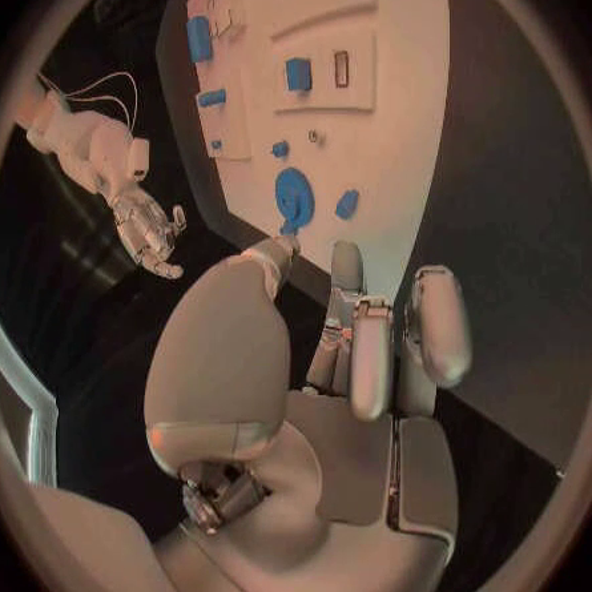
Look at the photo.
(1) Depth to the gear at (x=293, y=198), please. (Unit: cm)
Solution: around 19.4 cm
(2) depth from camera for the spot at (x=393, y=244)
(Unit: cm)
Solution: around 15.4 cm
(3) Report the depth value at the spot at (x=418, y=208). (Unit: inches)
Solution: around 4.7 in
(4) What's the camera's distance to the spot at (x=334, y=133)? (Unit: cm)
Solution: around 13.5 cm
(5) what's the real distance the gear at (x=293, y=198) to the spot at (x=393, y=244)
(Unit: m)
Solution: around 0.114 m
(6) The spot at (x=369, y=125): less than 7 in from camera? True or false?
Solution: true
